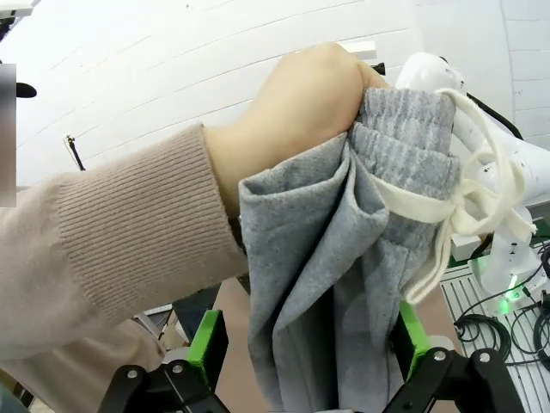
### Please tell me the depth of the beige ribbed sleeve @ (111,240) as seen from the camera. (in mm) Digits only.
130

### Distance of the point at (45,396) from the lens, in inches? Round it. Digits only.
13

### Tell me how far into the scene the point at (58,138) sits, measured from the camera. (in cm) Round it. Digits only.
198

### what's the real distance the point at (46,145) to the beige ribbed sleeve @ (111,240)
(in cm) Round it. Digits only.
264

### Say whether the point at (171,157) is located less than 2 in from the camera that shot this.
no

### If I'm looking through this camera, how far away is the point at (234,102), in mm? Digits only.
1757

